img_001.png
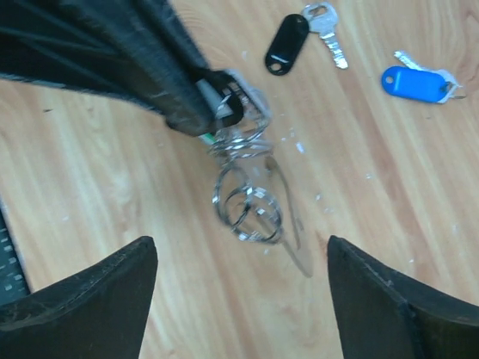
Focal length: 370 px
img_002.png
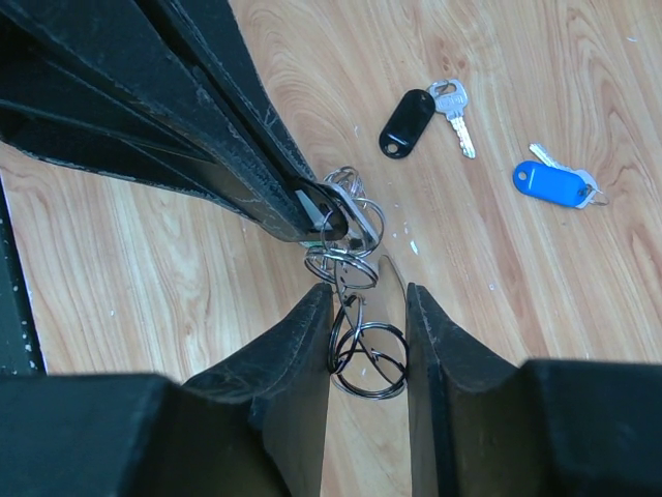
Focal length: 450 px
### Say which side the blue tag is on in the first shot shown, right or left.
right

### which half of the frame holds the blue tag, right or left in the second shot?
right

